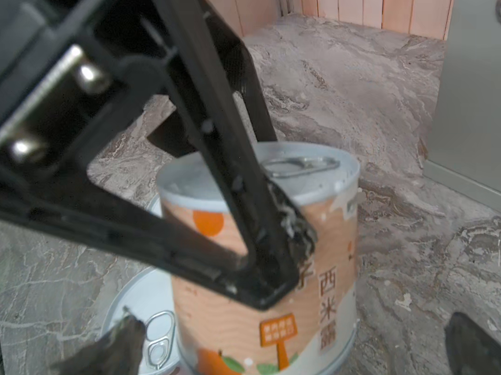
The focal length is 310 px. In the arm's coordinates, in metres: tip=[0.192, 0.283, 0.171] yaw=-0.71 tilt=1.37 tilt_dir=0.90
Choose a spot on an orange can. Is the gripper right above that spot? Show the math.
Orange can: at (301, 338)
Going straight down, the gripper lands at: (287, 330)
Offset right in the image ≈ 0.004 m
Offset up in the image ≈ -0.002 m
Image right, in the arm's axes = (cos(yaw), sin(yaw)) = (cos(-0.71), sin(-0.71)) = (0.758, -0.652)
Image up, in the arm's axes = (-sin(yaw), cos(yaw)) = (0.652, 0.758)
Move = offset right × image right + offset up × image up = 0.004 × (0.758, -0.652) + (-0.002) × (0.652, 0.758) = (0.002, -0.004) m
Target = tip + move = (0.192, 0.283) + (0.002, -0.004) = (0.194, 0.279) m
Length of the move = √(0.002² + (-0.004)²) = 0.004 m
Lined up (within 0.02 m)? 0.004 < 0.02, so yes
